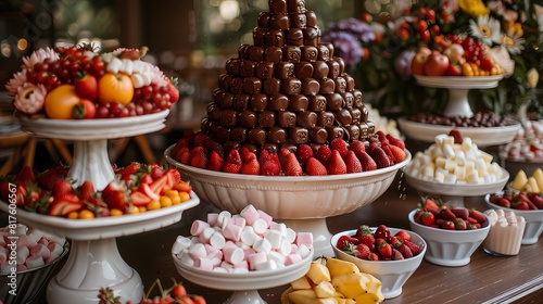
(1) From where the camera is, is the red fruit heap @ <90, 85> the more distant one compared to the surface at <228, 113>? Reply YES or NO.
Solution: NO.
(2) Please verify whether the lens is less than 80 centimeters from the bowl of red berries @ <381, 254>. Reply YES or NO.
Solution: NO.
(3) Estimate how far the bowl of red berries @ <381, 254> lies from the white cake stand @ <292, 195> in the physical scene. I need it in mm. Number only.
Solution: 171
